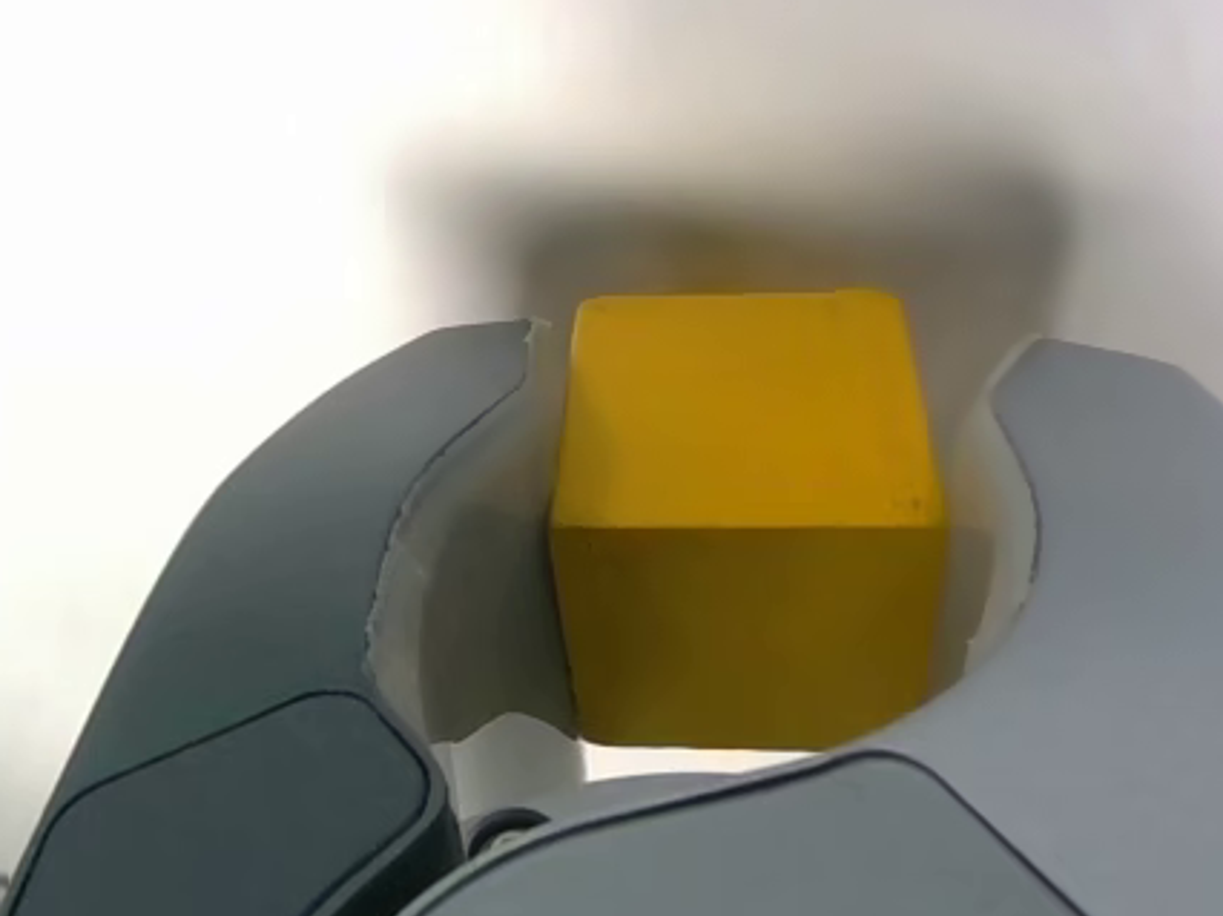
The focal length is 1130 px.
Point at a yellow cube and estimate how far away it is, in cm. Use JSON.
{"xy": [753, 518], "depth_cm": 10.8}
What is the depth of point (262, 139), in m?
0.151
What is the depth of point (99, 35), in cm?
14.4
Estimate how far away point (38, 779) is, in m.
0.270
